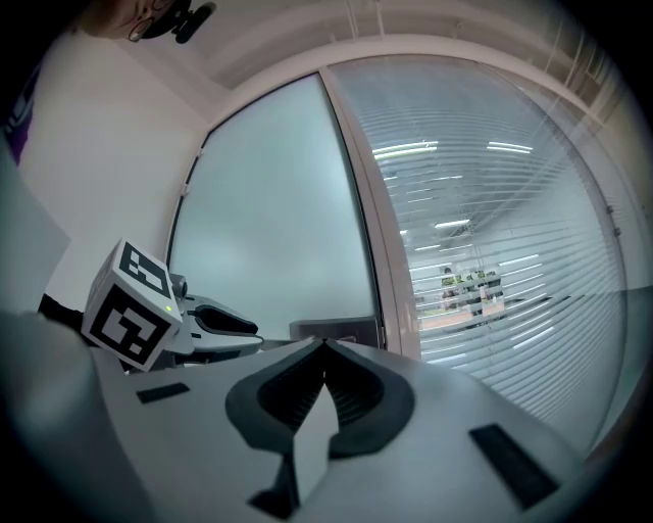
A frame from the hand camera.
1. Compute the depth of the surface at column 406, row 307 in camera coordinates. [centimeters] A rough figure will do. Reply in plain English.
The picture puts the surface at column 406, row 307 at a depth of 23 centimeters.
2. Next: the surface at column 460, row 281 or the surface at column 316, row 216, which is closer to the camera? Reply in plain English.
Depth-wise, of the surface at column 460, row 281 and the surface at column 316, row 216, the nearer is the surface at column 460, row 281.
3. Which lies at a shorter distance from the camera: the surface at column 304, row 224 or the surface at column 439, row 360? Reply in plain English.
Of the surface at column 439, row 360 and the surface at column 304, row 224, the one nearer the lens is the surface at column 439, row 360.
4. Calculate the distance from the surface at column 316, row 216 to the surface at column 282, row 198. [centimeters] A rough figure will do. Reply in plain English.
The straight-line distance between the surface at column 316, row 216 and the surface at column 282, row 198 is 12 centimeters.
